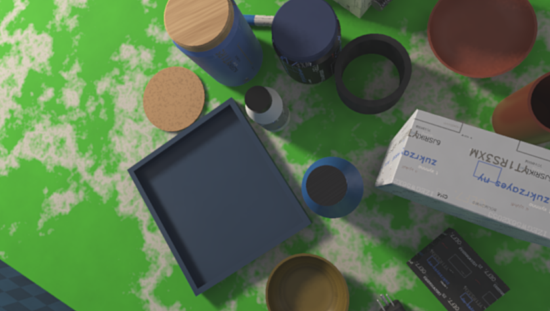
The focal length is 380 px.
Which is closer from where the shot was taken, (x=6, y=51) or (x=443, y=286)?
(x=443, y=286)

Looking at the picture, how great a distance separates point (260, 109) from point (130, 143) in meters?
0.248

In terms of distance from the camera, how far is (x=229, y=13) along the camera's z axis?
0.399 m

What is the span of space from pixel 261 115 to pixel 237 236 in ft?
0.585

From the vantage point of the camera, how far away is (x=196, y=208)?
1.746ft

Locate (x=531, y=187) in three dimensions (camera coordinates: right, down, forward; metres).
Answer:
(0.186, 0.024, 0.272)

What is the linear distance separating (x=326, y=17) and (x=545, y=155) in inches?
10.20

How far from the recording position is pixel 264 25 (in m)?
0.536

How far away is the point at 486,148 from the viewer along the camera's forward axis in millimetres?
280

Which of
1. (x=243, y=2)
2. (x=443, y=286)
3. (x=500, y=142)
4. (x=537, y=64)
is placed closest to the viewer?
(x=500, y=142)

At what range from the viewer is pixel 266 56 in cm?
53.8

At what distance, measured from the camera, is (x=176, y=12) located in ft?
1.346

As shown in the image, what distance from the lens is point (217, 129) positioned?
0.538 metres

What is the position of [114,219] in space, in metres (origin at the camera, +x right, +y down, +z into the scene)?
(-0.239, 0.095, 0.559)

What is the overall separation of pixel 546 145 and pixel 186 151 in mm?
466

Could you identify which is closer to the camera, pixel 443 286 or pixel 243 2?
pixel 443 286

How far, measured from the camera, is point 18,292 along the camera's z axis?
0.727m
